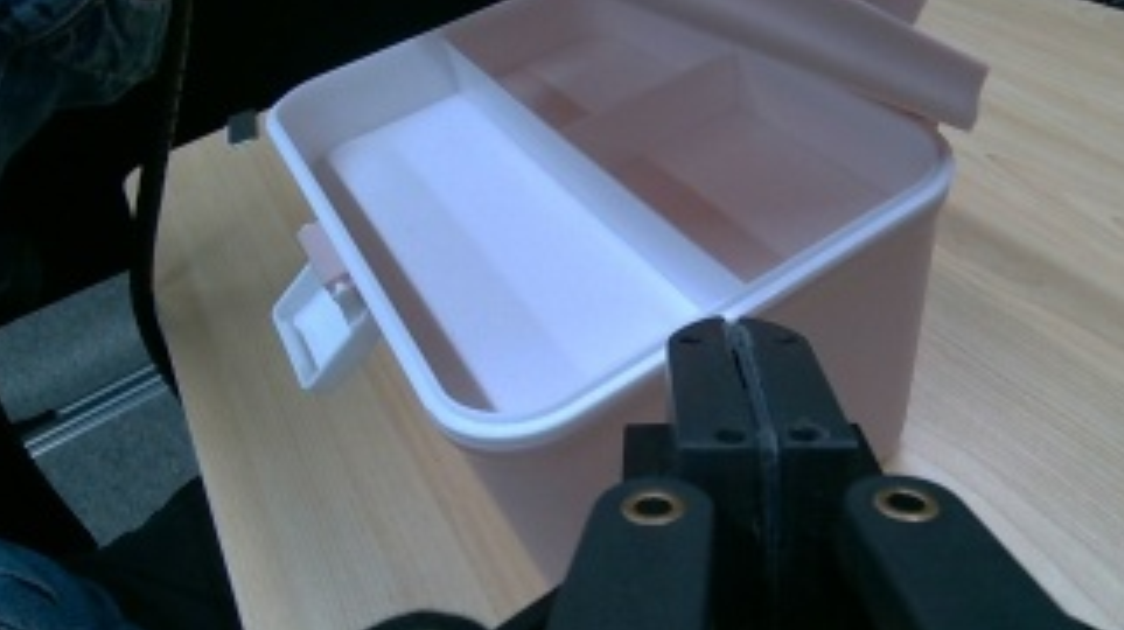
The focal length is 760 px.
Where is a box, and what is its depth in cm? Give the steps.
Pixel: (590, 180)
Edge pixels: (302, 373), (936, 137)
Size in the image = sqrt((936 - 302)^2 + (373 - 137)^2) = 676 px
Actual size ≈ 19.9 cm
Distance from the camera = focal length * actual size / size in the image = 760 * 19.9 / 676 = 22.4 cm
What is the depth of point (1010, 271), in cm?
35.3
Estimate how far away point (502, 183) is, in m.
0.278
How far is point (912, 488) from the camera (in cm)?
7.2
